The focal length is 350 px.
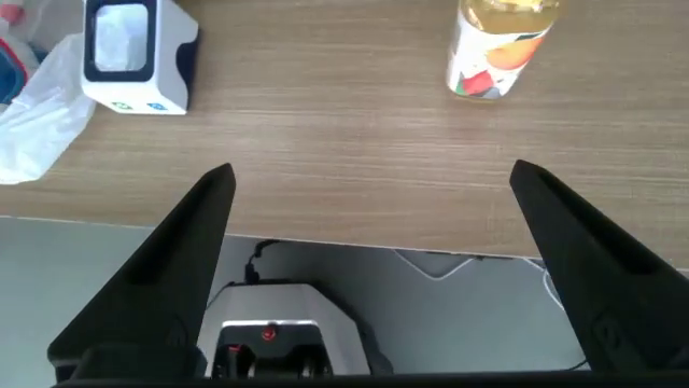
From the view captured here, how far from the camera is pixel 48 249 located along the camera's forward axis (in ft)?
4.24

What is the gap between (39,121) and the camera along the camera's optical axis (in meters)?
0.37

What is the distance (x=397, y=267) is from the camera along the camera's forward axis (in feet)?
3.44

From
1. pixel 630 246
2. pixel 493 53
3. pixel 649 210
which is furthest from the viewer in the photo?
pixel 649 210

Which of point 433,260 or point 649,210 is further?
point 433,260

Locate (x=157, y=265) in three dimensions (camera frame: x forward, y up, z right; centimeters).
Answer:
(8.0, -1.7, -4.3)

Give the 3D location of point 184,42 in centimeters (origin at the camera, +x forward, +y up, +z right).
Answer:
(39.2, 16.7, -17.9)

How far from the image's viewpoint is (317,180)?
36.9 cm

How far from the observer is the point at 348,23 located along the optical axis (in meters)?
0.39

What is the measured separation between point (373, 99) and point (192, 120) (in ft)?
0.69

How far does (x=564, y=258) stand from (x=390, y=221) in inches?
10.17

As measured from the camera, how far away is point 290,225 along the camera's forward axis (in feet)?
1.21

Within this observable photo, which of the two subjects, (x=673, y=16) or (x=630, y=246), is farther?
(x=673, y=16)

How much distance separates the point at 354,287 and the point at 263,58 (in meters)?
0.80

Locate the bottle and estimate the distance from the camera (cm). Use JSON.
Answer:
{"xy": [497, 49], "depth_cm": 24.6}

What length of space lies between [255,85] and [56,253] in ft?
4.43

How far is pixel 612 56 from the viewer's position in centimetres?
33.5

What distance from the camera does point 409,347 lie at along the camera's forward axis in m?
1.02
